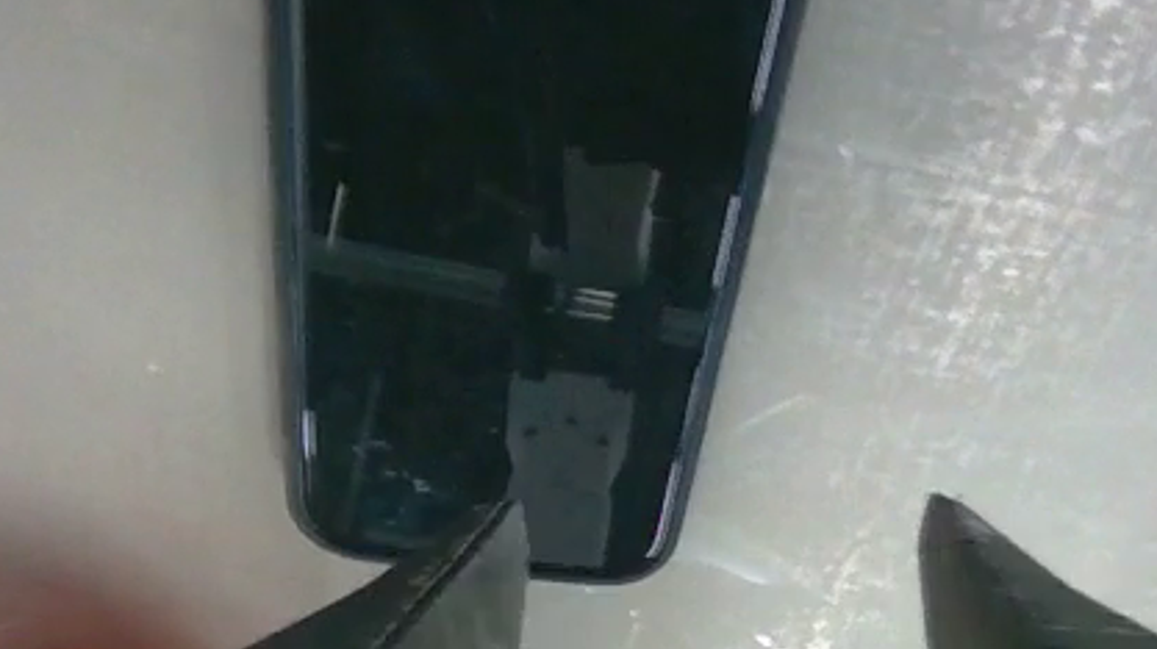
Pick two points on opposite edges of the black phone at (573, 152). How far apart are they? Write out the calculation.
Actual size ≈ 7.6 cm
Opposite edges: (278, 152), (767, 152)
Apparent size = 767 - 278 = 489 px
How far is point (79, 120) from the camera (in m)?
0.17
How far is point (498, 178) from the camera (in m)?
0.17
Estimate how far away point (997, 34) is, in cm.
17.1
